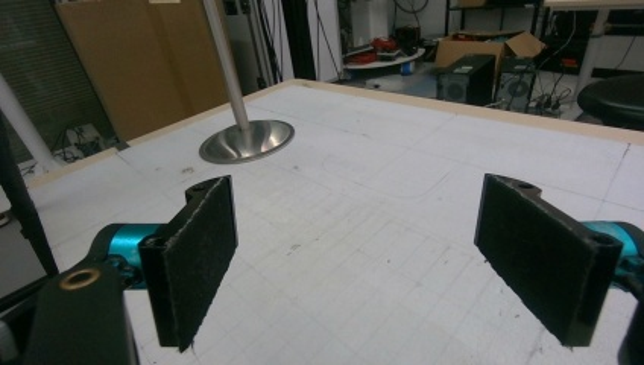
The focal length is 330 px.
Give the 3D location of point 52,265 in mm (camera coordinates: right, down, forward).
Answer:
(-263, 81, 319)

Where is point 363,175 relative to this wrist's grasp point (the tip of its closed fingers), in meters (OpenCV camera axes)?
(0.040, -0.014, 0.273)

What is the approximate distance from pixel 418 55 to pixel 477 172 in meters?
3.015

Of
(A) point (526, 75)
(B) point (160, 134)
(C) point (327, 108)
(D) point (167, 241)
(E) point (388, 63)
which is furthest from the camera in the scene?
(E) point (388, 63)

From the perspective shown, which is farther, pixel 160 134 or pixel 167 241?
pixel 160 134

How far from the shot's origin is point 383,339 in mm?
213

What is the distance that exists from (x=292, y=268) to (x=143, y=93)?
173.2 centimetres

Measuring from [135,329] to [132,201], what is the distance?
20.4cm

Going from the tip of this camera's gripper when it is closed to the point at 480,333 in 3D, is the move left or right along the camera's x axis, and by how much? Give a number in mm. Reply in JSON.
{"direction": "right", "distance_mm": 92}

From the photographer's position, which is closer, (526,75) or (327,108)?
(327,108)

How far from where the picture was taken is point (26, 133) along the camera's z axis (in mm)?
1461

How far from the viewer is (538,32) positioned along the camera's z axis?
2840mm

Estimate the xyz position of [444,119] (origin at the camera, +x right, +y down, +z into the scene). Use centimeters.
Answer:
(18.1, -9.3, 48.9)

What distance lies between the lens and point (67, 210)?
0.408 meters

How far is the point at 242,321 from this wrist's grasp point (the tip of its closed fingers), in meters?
0.171

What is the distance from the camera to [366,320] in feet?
0.744

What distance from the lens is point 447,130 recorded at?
0.455 meters

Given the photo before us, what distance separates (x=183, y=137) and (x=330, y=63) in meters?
2.106

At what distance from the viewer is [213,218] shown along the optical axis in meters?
0.084

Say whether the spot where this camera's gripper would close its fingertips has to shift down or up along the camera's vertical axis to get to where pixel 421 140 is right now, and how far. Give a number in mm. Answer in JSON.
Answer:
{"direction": "up", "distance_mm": 61}

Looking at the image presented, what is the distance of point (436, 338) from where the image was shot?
209 millimetres

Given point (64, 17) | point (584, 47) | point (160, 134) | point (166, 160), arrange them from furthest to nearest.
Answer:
1. point (584, 47)
2. point (64, 17)
3. point (160, 134)
4. point (166, 160)

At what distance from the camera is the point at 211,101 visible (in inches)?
76.21

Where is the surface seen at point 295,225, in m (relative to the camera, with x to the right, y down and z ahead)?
(-0.026, 0.043, 0.324)

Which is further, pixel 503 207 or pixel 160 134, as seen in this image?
pixel 160 134

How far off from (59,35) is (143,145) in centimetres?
182.3

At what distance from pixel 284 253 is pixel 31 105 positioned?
2.191m
